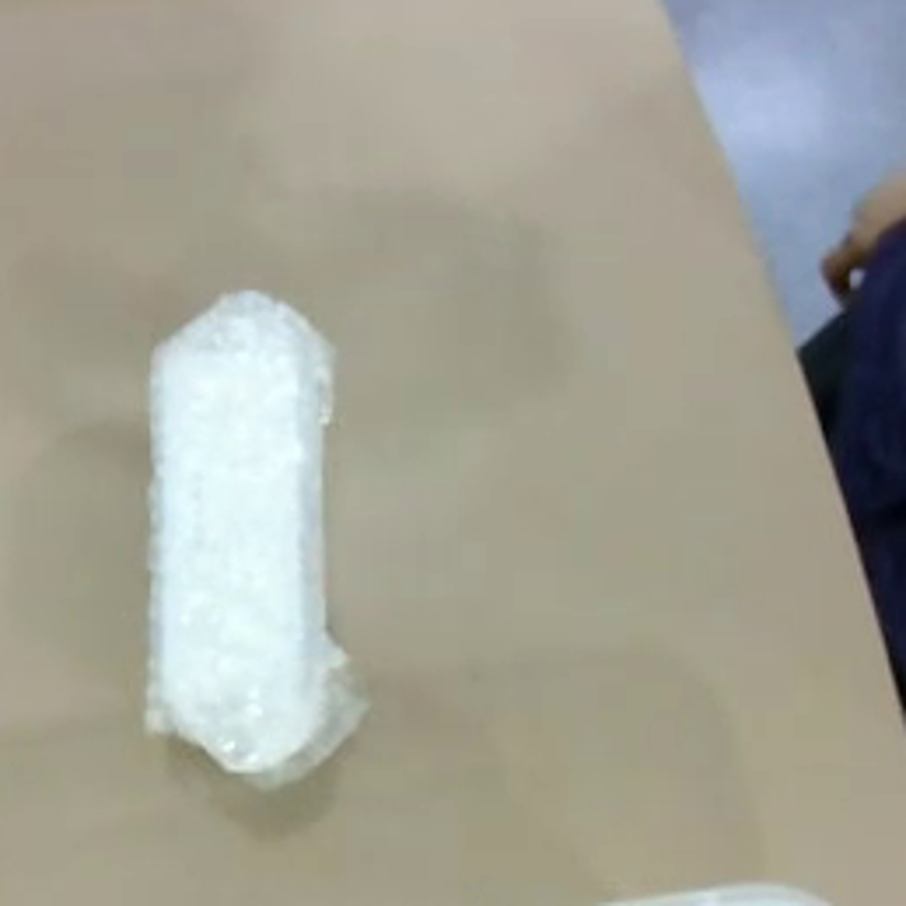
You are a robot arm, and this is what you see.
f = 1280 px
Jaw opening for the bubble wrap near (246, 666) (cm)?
Best guess: 5.8 centimeters.
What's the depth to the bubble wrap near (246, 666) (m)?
Its depth is about 0.414 meters.
